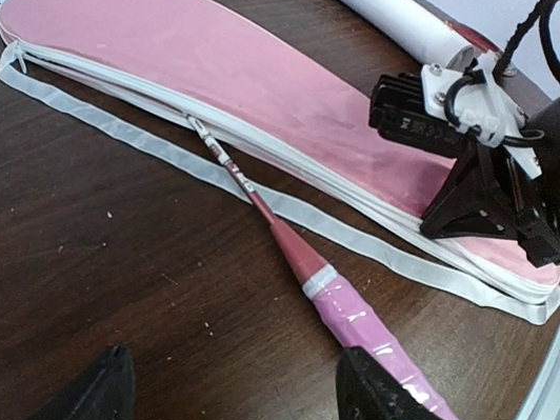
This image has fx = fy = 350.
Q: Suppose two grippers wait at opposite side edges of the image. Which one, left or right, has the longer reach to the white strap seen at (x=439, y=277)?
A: Left.
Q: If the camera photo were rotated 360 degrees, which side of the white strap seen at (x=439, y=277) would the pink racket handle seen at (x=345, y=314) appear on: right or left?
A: Left.
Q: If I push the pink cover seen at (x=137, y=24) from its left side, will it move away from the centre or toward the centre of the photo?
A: Toward the centre.
